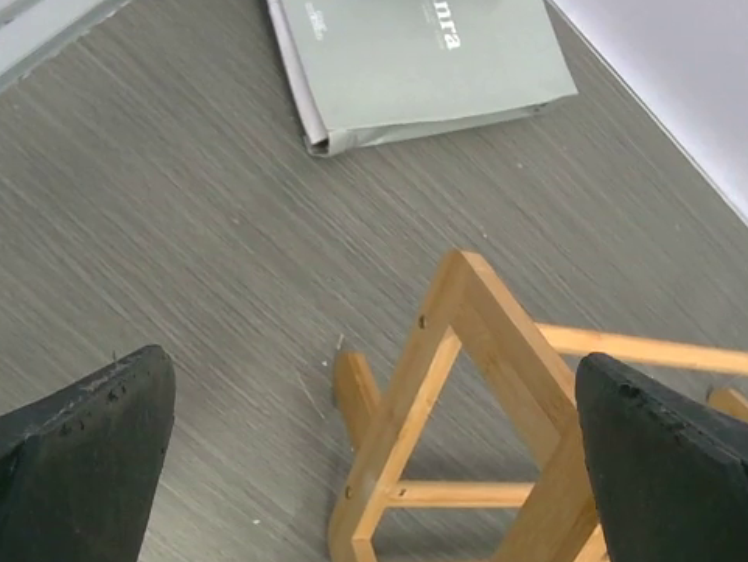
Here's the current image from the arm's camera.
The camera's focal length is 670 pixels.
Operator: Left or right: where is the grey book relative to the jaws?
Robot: right
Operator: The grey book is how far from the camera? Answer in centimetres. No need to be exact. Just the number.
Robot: 47
